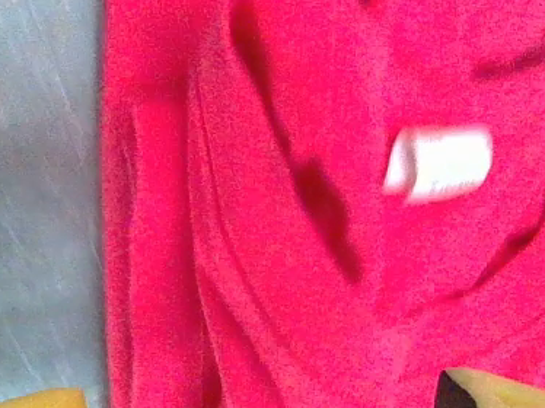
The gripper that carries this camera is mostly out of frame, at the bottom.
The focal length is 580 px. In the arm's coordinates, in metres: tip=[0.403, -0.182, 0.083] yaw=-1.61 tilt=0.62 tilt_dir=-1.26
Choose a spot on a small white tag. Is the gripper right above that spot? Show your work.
Small white tag: pixel (436, 163)
Spot straight below the gripper: (129, 280)
Gap right in the picture ≈ 0.076 m
Gap up in the picture ≈ 0.025 m
Picture right, in the arm's axes = (cos(yaw), sin(yaw)) = (cos(-1.61), sin(-1.61)) = (-0.039, -0.999)
Picture up, in the arm's axes = (-sin(yaw), cos(yaw)) = (0.999, -0.039)
Move = gap right * picture right + gap up * picture up = 0.076 * (-0.039, -0.999) + 0.025 * (0.999, -0.039) = (0.022, -0.077) m
Target = tip + move = (0.403, -0.182) + (0.022, -0.077) = (0.425, -0.259) m
Length of the move = sqrt(0.022^2 + (-0.077)^2) = 0.080 m
Lined up (within 0.02 m)? 0.080 >= 0.02, so no
